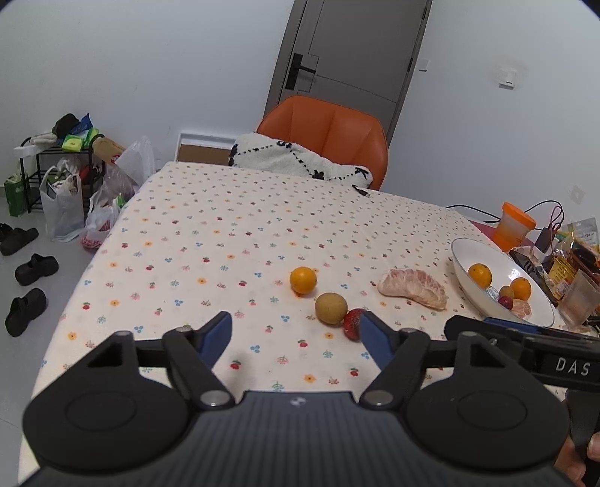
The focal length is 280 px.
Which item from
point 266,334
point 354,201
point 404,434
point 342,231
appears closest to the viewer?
point 404,434

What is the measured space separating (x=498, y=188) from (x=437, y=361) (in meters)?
1.25

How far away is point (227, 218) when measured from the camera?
1.122 ft

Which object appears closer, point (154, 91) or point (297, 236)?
point (297, 236)

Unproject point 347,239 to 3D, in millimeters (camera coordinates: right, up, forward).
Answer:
(67, 15, 374)

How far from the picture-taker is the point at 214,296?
228 millimetres

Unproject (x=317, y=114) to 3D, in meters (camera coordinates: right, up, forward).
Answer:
(0.070, 0.504, 0.948)

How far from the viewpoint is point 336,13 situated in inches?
48.02

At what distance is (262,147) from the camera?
2.793 feet

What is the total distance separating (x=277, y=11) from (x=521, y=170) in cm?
152.1

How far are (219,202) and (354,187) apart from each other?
31.2 cm

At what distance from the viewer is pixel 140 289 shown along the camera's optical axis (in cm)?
20.8

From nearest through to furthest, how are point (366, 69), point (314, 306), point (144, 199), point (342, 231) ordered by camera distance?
point (314, 306) → point (144, 199) → point (342, 231) → point (366, 69)

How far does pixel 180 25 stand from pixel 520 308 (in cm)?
187.5

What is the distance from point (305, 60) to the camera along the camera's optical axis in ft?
4.54

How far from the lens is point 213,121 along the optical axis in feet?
4.93

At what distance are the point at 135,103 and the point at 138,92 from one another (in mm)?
70

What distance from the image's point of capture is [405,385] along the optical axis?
0.212 ft

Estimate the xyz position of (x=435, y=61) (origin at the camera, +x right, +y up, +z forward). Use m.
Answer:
(0.851, 1.176, 1.281)

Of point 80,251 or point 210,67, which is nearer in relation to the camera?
point 80,251

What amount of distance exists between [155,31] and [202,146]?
0.82 m

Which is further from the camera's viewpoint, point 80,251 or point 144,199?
point 80,251

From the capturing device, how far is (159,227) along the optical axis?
28.9 centimetres
